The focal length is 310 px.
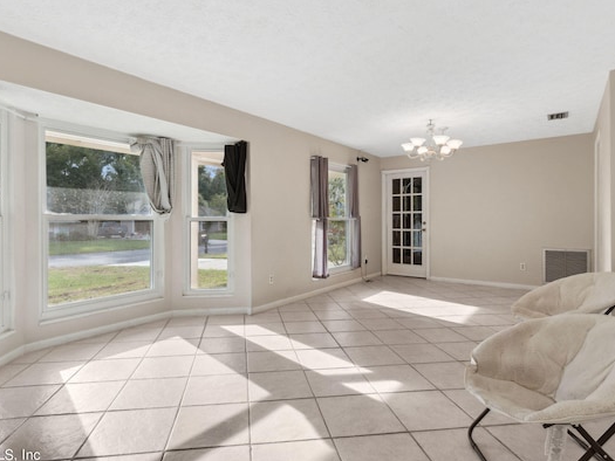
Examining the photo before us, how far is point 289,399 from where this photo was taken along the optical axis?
6.84 feet

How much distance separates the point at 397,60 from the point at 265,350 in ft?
9.16

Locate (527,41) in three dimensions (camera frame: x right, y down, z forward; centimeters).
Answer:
(164, -142, 246)

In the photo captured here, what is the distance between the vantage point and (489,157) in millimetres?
5796

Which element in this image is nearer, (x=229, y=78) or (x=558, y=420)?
(x=558, y=420)

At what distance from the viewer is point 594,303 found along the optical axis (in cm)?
234

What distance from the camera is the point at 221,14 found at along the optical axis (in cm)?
199

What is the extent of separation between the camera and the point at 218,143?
12.8ft

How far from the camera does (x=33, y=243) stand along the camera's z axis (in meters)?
2.73

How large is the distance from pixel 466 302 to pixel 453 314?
724 mm

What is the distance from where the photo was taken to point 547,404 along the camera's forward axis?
1511mm

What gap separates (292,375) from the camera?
7.96 feet

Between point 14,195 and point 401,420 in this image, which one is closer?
point 401,420

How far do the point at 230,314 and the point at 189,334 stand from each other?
764 mm

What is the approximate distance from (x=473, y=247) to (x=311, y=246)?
10.4ft

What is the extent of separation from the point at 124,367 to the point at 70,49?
2.59 metres

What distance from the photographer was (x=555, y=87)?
10.9 ft

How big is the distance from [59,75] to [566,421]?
3626mm

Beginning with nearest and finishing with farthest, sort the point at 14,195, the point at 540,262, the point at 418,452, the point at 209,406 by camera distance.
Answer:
the point at 418,452, the point at 209,406, the point at 14,195, the point at 540,262

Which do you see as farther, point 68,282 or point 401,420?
point 68,282

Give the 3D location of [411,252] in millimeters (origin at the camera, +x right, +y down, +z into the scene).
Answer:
(2113, 443, 6595)

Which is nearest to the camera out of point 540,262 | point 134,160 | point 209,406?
point 209,406

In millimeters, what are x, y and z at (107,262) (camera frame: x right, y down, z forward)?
(-2234, 358, 3318)
